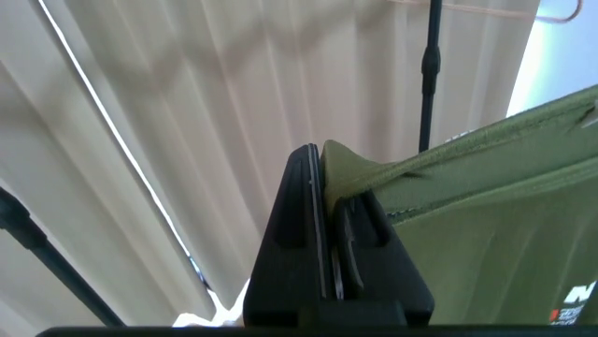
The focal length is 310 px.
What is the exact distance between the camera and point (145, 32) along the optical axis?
1.753 ft

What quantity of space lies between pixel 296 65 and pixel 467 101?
0.635m

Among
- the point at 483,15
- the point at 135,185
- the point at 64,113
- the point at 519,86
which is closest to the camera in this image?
the point at 64,113

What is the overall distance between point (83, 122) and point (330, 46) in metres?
0.540

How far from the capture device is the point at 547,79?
3.546 feet

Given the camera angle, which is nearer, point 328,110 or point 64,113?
point 64,113

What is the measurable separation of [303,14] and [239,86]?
0.666 feet

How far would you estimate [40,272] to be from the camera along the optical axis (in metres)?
0.675

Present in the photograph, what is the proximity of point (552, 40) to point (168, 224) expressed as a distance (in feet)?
4.346

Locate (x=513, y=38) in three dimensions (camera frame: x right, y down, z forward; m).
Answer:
(0.679, -0.404, 0.937)

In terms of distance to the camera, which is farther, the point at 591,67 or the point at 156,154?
the point at 591,67

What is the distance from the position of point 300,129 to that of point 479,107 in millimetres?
666

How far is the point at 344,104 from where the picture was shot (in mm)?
806

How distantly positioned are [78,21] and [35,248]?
35.9cm

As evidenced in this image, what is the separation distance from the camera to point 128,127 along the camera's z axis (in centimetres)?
60.8

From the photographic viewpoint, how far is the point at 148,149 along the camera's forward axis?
2.080 feet

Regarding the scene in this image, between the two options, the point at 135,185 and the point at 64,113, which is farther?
the point at 135,185

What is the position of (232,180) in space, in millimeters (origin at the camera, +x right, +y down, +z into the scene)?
(-160, 29, 770)

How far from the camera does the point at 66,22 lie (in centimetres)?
49.6

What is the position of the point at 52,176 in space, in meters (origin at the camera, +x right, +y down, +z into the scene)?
(-0.469, 0.015, 0.583)

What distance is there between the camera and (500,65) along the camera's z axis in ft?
3.190

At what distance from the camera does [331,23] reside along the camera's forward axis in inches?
26.91

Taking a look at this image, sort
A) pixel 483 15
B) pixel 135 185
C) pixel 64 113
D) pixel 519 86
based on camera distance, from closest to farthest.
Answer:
1. pixel 64 113
2. pixel 135 185
3. pixel 483 15
4. pixel 519 86
